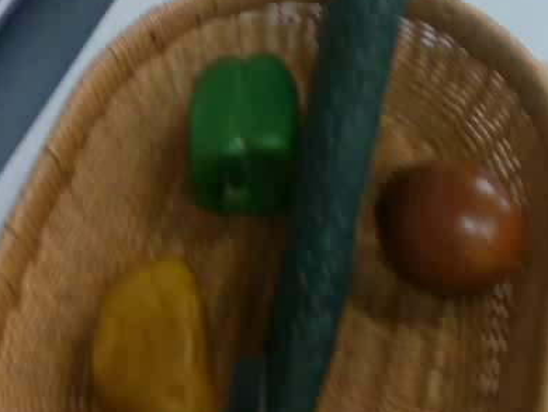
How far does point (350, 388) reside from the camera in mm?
429

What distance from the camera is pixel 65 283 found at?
0.438 m

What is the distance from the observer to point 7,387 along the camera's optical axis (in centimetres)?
39.9

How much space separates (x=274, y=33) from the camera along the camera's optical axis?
0.510 m

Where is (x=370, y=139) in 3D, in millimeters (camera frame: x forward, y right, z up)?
(418, 48, 33)

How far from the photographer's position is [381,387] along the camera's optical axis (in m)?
0.427

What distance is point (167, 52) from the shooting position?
0.490m

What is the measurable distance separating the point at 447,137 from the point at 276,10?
12.5 centimetres

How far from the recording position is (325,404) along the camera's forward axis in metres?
0.425

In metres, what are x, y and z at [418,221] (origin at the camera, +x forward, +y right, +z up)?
(0.412, 0.070, -0.008)

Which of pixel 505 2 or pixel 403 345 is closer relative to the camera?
pixel 403 345

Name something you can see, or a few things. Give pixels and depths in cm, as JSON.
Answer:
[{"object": "green pepper", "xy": [242, 130], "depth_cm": 43.6}, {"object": "tomato", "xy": [453, 225], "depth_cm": 40.4}, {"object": "cucumber", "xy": [335, 172], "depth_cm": 40.8}]

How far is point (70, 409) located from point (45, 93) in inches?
11.61

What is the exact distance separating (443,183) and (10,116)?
1.152 feet

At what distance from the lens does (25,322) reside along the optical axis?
0.416 m

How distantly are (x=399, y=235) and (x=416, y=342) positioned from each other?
0.199 feet

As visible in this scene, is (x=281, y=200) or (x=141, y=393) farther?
(x=281, y=200)

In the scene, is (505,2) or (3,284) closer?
(3,284)
